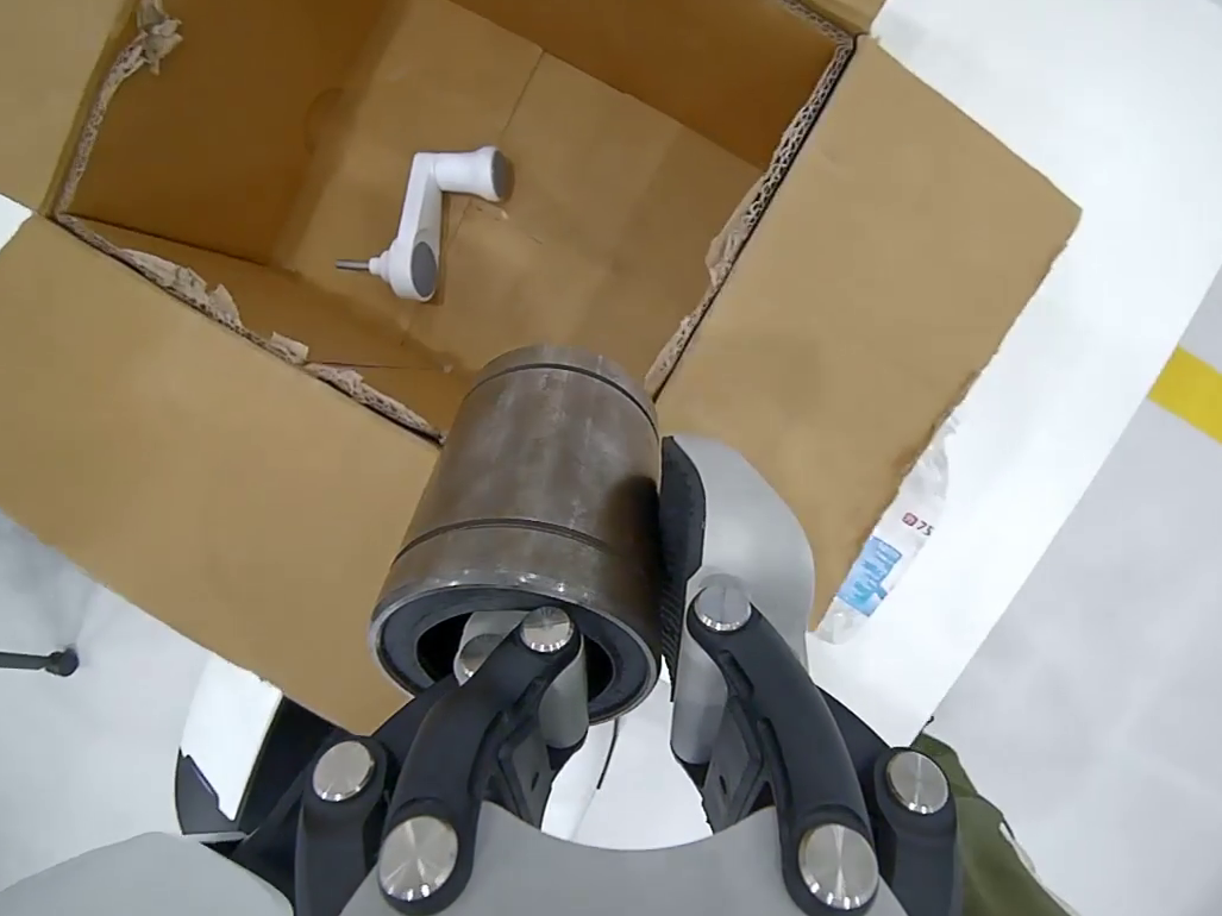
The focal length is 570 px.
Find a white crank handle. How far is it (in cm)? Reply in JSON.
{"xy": [428, 217], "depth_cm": 36.9}
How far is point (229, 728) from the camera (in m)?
0.81
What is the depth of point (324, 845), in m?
0.07
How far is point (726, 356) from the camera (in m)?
0.24
